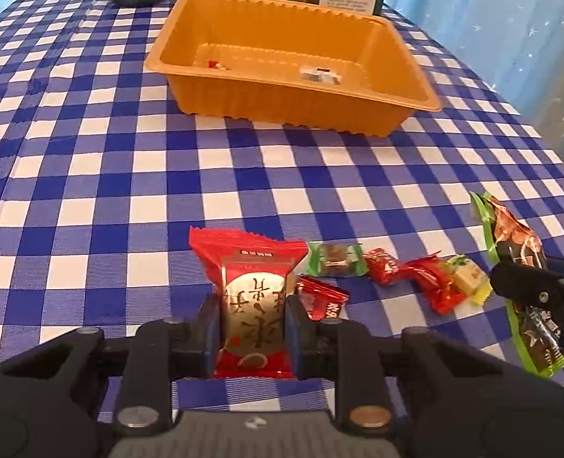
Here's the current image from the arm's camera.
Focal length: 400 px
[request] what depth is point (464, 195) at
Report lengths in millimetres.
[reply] 357 millimetres, roughly.
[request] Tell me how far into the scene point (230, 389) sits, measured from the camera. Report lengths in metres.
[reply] It's 0.210 metres away.
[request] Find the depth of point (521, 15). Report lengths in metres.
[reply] Around 0.757 metres.
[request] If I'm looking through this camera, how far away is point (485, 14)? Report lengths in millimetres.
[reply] It's roughly 788 millimetres from the lens.
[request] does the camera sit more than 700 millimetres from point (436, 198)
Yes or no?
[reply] No.
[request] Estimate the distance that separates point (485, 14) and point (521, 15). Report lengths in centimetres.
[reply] Straight line: 10.3 centimetres.
